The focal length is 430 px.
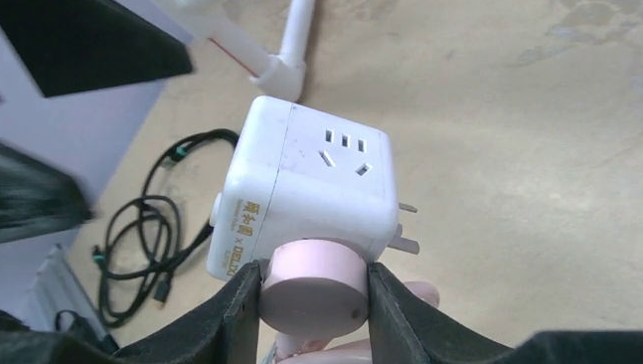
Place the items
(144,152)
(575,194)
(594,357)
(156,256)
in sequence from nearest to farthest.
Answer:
1. (594,357)
2. (575,194)
3. (156,256)
4. (144,152)

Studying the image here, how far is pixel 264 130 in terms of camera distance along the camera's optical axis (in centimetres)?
15.1

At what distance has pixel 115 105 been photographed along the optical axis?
0.649 meters

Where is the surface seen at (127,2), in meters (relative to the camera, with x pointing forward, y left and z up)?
(0.630, 0.282, 0.260)

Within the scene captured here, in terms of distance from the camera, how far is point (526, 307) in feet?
0.745

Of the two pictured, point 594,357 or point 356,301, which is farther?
point 356,301

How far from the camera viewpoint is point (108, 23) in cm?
17.3

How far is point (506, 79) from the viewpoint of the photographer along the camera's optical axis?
0.297m

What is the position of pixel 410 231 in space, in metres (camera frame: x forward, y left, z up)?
(0.292, -0.060, -0.033)

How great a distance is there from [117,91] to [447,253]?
570mm

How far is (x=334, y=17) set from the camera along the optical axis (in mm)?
460

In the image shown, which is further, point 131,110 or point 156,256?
point 131,110

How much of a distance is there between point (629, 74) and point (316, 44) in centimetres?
29.2

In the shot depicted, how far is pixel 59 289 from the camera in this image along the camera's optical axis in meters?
0.587

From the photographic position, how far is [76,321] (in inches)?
19.59

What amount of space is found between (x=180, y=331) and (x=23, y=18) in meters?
0.159

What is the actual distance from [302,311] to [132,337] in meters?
0.378

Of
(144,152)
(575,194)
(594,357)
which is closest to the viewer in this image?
(594,357)

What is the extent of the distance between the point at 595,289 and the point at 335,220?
0.519ft

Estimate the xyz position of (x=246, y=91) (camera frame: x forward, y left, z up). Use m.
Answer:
(0.507, 0.087, 0.106)

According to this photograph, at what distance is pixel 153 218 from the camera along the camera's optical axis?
1.643ft

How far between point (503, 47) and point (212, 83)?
0.382 meters
